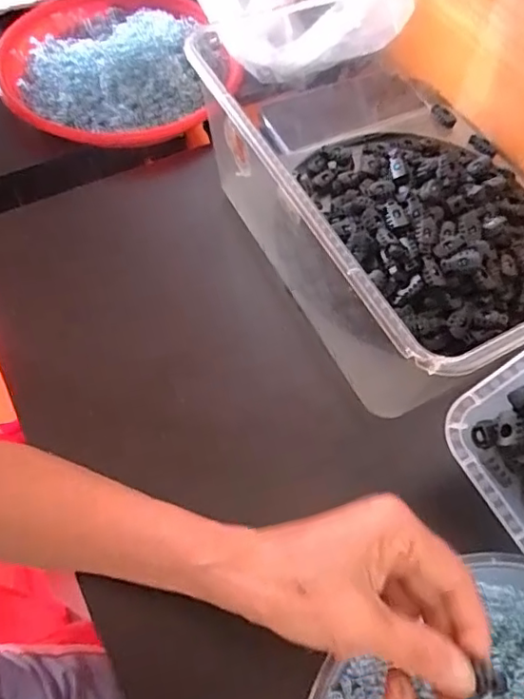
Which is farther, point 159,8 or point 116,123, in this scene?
point 159,8

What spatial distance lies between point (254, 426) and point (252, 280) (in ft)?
0.407

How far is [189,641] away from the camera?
36.9 cm

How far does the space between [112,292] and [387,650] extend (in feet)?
1.017

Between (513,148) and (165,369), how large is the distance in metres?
0.390

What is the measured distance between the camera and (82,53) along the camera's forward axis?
1.709 ft

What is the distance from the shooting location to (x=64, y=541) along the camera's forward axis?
0.314 metres

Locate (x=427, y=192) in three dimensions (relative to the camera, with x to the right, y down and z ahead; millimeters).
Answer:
(136, -130, 462)

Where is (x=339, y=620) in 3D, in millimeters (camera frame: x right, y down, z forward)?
(33, 113, 251)

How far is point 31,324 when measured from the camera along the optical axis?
0.422m

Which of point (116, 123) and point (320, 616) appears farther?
point (116, 123)

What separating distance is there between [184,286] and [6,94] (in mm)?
274

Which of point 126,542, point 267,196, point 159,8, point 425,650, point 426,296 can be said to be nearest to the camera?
point 425,650

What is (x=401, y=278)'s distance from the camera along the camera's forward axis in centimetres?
43.3

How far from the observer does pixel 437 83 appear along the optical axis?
0.554m

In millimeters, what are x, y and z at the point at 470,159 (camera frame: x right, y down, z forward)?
(195, -179, 523)

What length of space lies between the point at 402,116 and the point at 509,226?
0.161 m

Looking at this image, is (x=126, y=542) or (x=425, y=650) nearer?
(x=425, y=650)

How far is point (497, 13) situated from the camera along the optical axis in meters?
0.487

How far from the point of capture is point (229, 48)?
58.2cm

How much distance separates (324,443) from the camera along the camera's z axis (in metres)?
0.397

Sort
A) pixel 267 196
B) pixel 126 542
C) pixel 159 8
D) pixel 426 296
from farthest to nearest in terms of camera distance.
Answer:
1. pixel 159 8
2. pixel 267 196
3. pixel 426 296
4. pixel 126 542

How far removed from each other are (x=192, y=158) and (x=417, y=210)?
0.216 meters
